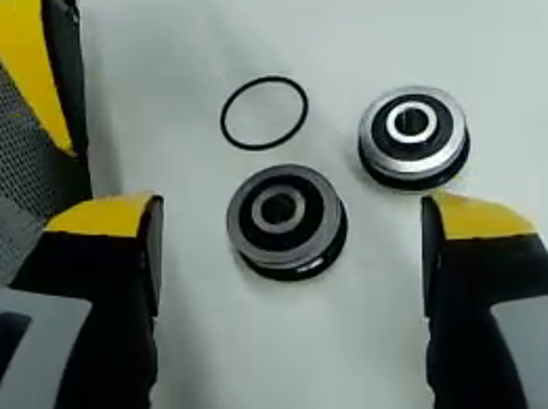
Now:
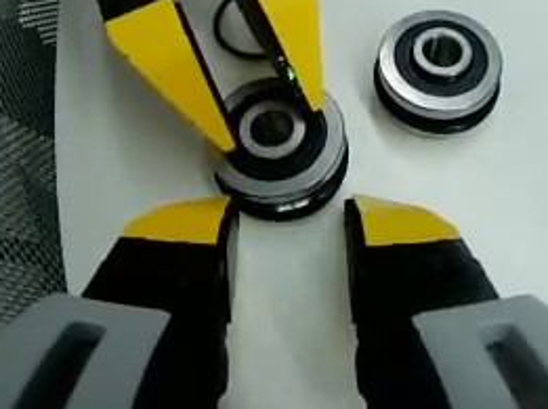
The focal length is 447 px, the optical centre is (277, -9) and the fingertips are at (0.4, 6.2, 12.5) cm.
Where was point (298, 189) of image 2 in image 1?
[304, 254]
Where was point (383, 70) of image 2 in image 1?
[364, 145]
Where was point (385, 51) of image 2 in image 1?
[364, 129]
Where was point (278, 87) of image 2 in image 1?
[280, 173]
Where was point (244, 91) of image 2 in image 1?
[254, 180]
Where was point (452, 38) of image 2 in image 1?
[419, 109]
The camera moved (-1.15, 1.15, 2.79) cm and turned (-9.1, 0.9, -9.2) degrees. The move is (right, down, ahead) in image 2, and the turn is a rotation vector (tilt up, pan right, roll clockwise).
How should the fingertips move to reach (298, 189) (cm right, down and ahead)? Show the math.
Match in image 1: (304, 254)
Lens distortion: too large to triangulate
Estimated depth ≈ 11.3 cm
Right of the camera ≈ 0.5 cm
Down from the camera ≈ 5.4 cm
Offset = (right, down, depth) - fingertips = (0.5, 5.4, 11.3) - (0.4, 6.2, 12.5) = (0.1, -0.8, -1.2) cm
Is that point where the fingertips would close? yes
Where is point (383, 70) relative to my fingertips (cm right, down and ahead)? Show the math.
Match in image 1: (364, 145)
Lens distortion: small
Without the rotation = (364, 145) rotated by (9.1, -0.9, 9.2) degrees = (334, 80)
Disparity in x = 334 - 383 = -49 px
Pixels from centre = 334 - 277 = 57 px
Depth = (focal length · move right - pixels from centre · move ahead) / disparity = (447 · (-1.15) - 57 · 2.79) / (-49) = (-514.05 - 159.03) / (-49) = -673.08 / (-49) = 13.7 cm
Right of the camera = (x - centre x) · depth / focal length = (383 - 277) · 13.7 / 447 = 3.2 cm
Down from the camera = (y - centre y) · depth / focal length = (70 - (-9)) · 13.7 / 447 = 2.4 cm
Offset = (right, down, depth) - fingertips = (3.2, 2.4, 13.7) - (0.4, 6.2, 12.5) = (2.8, -3.8, 1.2) cm
Is that point where the fingertips would close? no
